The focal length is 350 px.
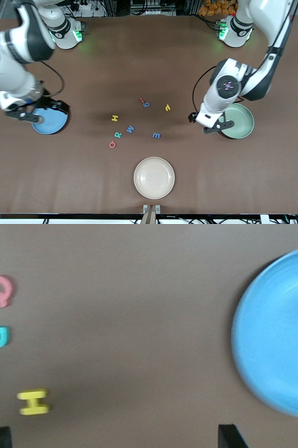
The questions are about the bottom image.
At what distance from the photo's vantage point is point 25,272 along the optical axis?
409mm

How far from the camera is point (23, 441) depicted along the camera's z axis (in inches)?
17.86

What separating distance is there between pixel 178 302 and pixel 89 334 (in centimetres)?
11.2

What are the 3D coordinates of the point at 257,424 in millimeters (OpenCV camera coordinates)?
(131, 105, 439)

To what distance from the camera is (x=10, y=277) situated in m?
0.41

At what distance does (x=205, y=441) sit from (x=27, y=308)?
0.27 metres

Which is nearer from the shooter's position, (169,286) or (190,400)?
(169,286)

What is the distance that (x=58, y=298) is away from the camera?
415 millimetres

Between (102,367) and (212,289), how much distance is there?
16.0 cm

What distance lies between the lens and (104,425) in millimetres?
446

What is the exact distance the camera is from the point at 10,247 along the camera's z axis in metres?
0.40

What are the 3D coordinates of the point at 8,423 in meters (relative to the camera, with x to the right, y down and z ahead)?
(-0.178, 0.110, 0.449)

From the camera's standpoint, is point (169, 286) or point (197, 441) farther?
point (197, 441)

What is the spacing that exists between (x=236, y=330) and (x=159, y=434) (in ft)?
0.53

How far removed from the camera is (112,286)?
0.41 m

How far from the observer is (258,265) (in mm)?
401

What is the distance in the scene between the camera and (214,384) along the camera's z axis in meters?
0.43

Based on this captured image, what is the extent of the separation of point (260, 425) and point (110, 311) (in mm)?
228

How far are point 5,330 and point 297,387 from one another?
353mm

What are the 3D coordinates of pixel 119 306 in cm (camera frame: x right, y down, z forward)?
(-3.5, -3.6, 41.5)
